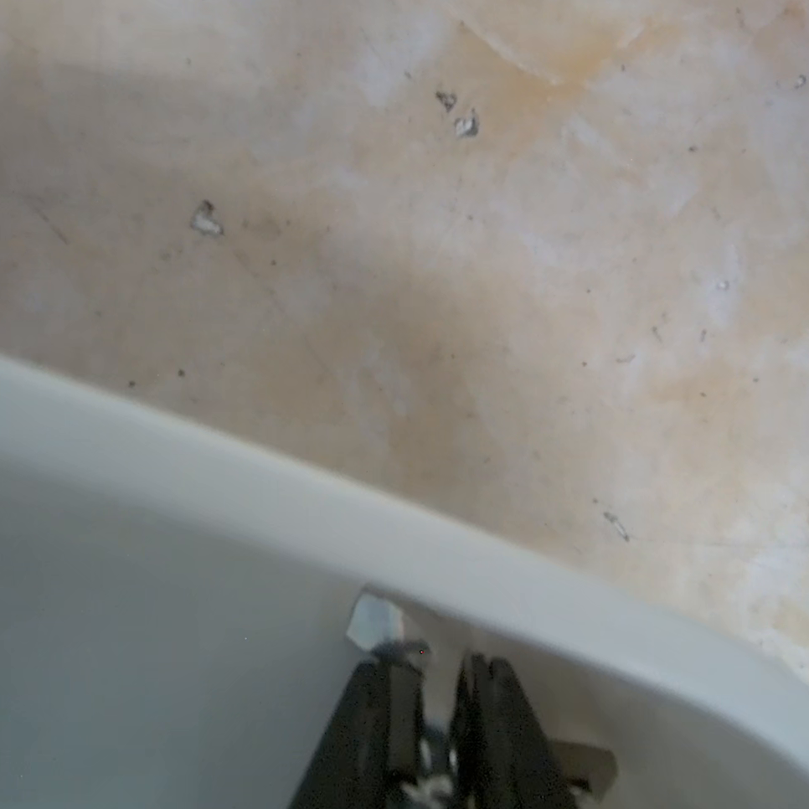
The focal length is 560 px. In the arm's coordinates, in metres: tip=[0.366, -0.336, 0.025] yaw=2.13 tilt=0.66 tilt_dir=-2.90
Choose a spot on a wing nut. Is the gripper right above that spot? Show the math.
Wing nut: pixel (427, 790)
Going straight down, the gripper lands at: (446, 686)
Gap right in the picture ≈ -0.007 m
Gap up in the picture ≈ -0.005 m
Picture right, in the arm's axes = (cos(yaw), sin(yaw)) = (cos(2.13), sin(2.13)) = (-0.531, 0.848)
Picture up, in the arm's axes = (-sin(yaw), cos(yaw)) = (-0.848, -0.531)
Move = gap right · picture right + gap up · picture up = -0.007 · (-0.531, 0.848) + (-0.005) · (-0.848, -0.531) = (0.008, -0.003) m
New position = tip + move = (0.366, -0.336) + (0.008, -0.003) = (0.374, -0.339) m
Length of the move = √(0.008² + (-0.003)²) = 0.009 m
Lined up (within 0.02 m)? 0.009 < 0.02, so yes
